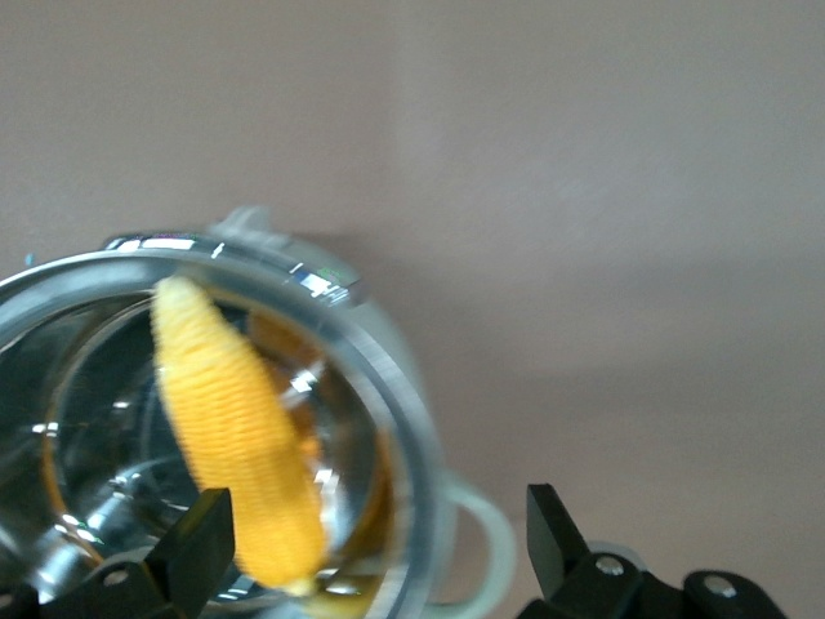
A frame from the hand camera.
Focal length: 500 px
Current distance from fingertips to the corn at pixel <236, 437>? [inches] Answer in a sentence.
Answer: Measured at the fingertips, my distance to the corn at pixel <236, 437> is 2.9 inches.
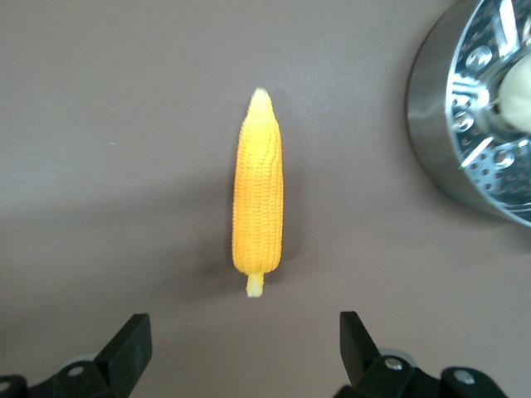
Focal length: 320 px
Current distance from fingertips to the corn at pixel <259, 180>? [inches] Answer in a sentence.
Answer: Measured at the fingertips, my distance to the corn at pixel <259, 180> is 5.9 inches.
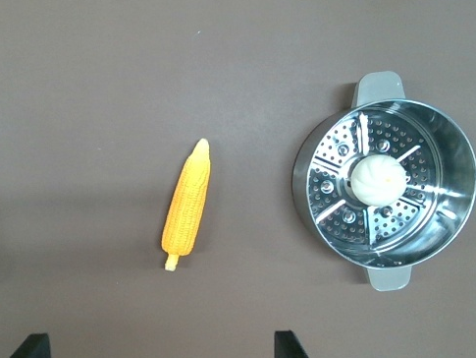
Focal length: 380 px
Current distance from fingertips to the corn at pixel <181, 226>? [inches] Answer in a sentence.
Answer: Measured at the fingertips, my distance to the corn at pixel <181, 226> is 16.2 inches.
